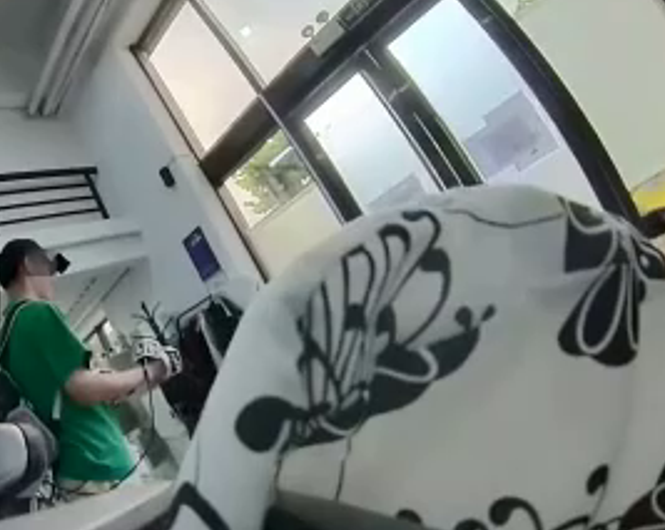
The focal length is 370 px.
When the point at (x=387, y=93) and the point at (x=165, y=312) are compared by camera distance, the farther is the point at (x=165, y=312).
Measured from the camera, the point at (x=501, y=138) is 2.41 metres away.
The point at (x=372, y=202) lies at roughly 2.87 metres from the camera.
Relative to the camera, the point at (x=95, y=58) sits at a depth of 3.42 metres.
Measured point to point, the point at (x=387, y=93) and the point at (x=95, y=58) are 3.27 metres apart.
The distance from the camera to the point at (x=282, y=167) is 3.15 metres.
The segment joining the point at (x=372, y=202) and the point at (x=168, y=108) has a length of 2.31 metres.
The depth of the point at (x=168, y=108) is 3.46 metres.
